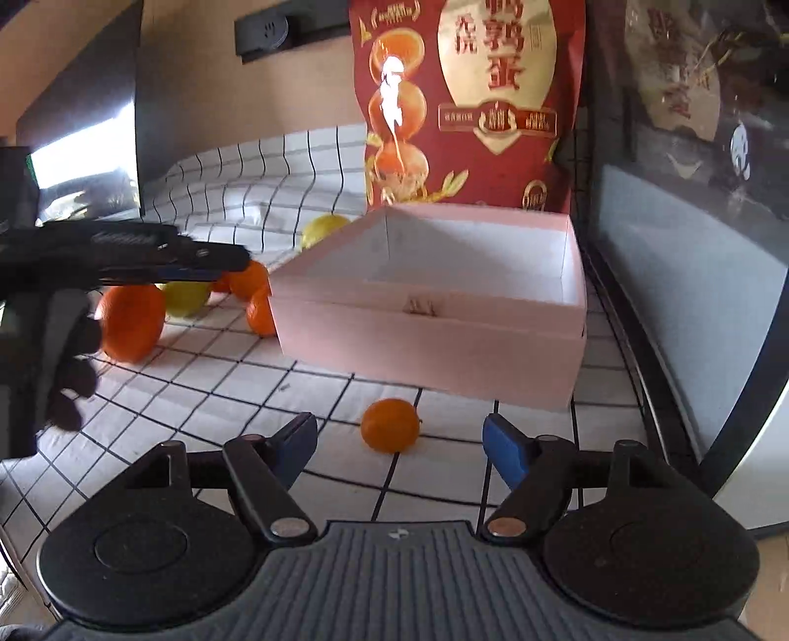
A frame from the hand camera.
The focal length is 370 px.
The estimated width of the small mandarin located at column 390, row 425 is 3 cm.
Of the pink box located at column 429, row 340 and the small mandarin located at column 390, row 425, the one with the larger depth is the pink box.
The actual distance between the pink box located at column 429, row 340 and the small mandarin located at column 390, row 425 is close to 6 cm.
